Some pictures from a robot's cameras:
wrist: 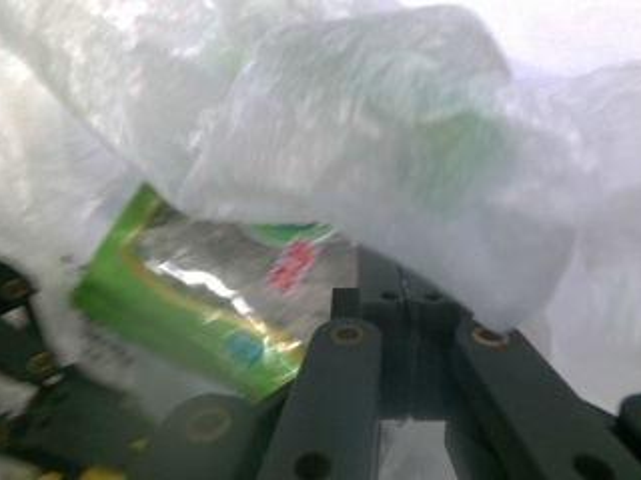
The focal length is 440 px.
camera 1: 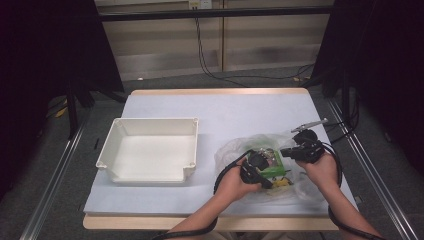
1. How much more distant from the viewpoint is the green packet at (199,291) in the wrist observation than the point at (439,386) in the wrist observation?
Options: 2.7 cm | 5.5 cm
5.5 cm
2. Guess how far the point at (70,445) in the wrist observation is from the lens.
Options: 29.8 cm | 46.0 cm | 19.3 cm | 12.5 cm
12.5 cm
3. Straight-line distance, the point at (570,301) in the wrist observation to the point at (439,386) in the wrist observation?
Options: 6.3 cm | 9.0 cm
9.0 cm
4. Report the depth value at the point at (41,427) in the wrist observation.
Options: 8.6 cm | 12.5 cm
12.5 cm
